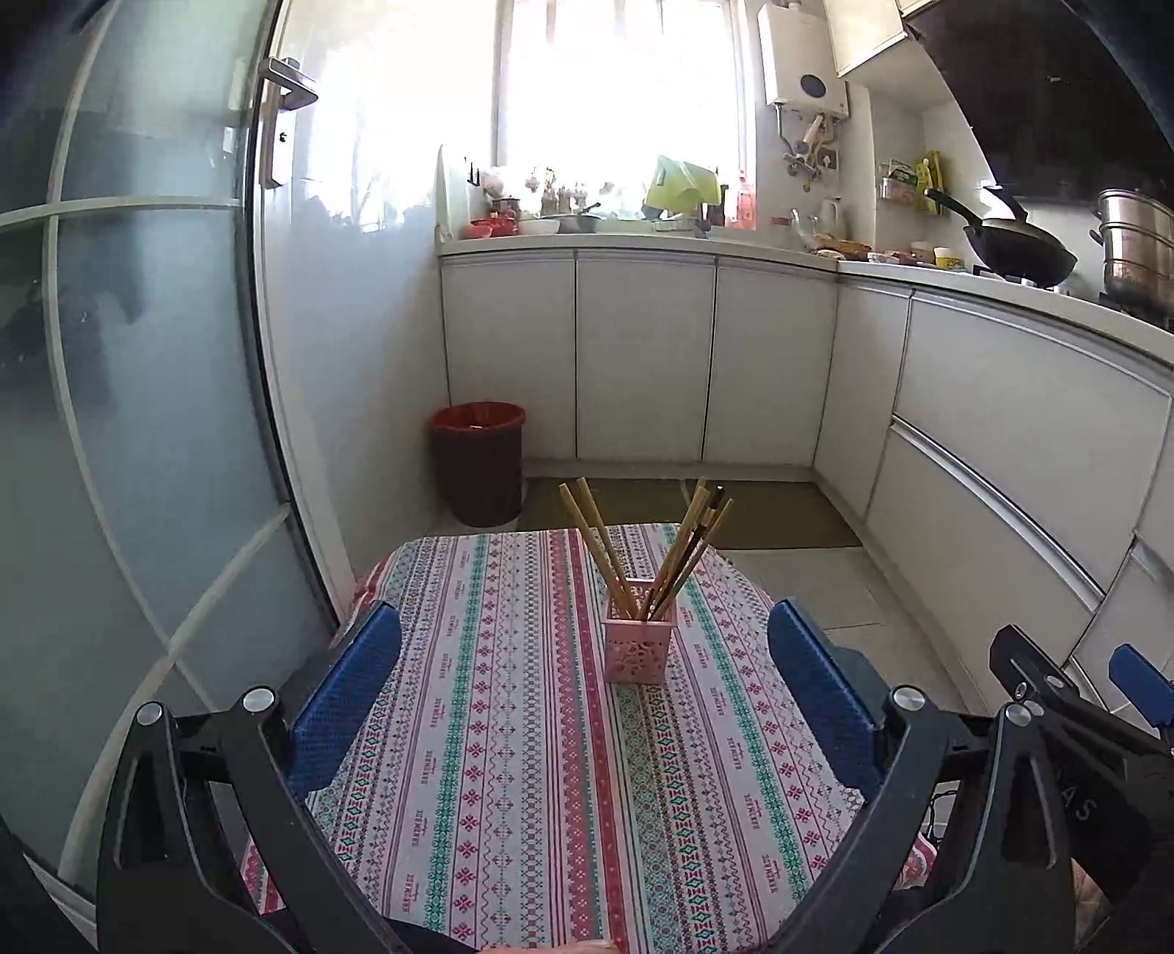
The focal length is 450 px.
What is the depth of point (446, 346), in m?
1.30
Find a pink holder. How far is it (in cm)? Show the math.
Position in the image: (633, 643)
Edge pixels: (604, 637), (669, 642)
Apparent span = sqrt((669 - 604)^2 + (642 - 637)^2) = 65 px
Actual span: about 6.8 cm
Distance from the camera = focal length * actual span / apparent span = 450 * 6.8 / 65 = 47.1 cm
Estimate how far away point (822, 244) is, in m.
1.30
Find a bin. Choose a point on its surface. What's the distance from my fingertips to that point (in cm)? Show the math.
Where the fingertips would meet: pixel (586, 597), depth: about 13.1 cm
Bin: pixel (475, 439), depth: about 112.0 cm
Forward = object depth - fingertip depth = 112.0 - 13.1 = 98.9 cm
Right of the fingertips: about -28.3 cm
Down from the fingertips: about -13.8 cm
Straight-line distance = sqrt(forward^2 + right^2 + down^2) = sqrt(98.9^2 + (-28.3)^2 + (-13.8)^2) = 103.8 cm
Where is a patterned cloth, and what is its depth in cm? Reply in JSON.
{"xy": [511, 800], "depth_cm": 34.5}
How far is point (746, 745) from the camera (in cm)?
39.3
